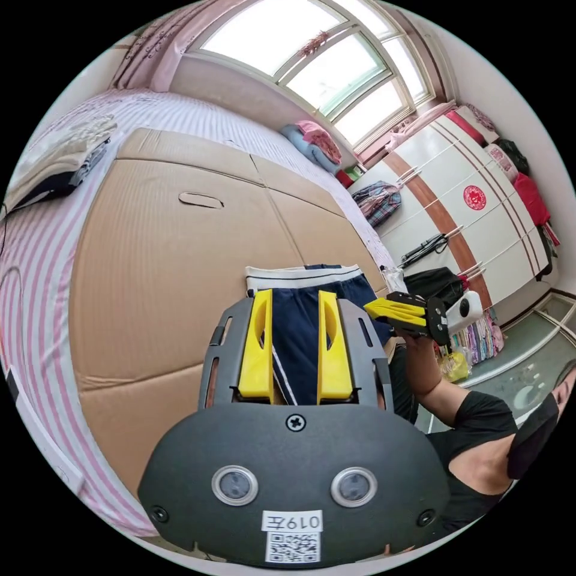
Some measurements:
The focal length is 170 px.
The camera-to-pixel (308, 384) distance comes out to 0.345 metres.
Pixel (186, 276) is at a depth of 0.292 metres.
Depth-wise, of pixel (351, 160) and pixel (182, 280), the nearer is pixel (182, 280).
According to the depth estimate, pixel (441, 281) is 1.841 metres from the camera.
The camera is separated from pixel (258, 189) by 0.612 metres.
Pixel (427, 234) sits 2.017 metres from the camera.
